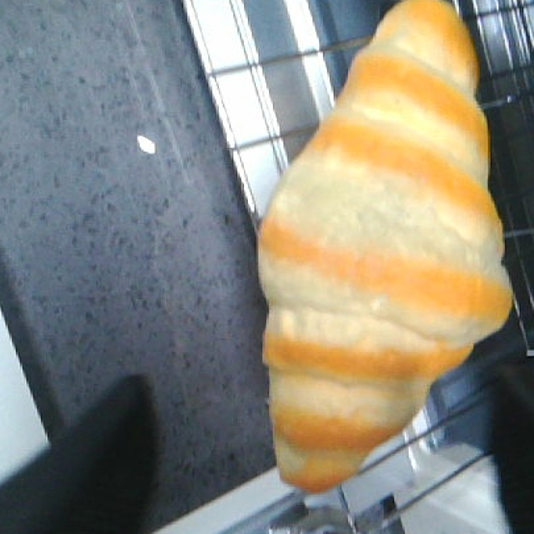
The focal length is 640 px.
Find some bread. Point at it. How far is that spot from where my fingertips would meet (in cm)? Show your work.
Where the fingertips would meet: pixel (336, 418), depth: about 11.7 cm
Bread: pixel (380, 232), depth: about 17.5 cm
Ahead = object depth - fingertip depth = 17.5 - 11.7 = 5.8 cm
Right of the fingertips: about 1.2 cm
Down from the fingertips: about -3.5 cm
Distance = sqrt(ahead^2 + right^2 + down^2) = sqrt(5.8^2 + 1.2^2 + (-3.5)^2) = 6.9 cm
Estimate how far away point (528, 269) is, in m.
0.34
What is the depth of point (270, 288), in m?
0.18
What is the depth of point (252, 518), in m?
0.24
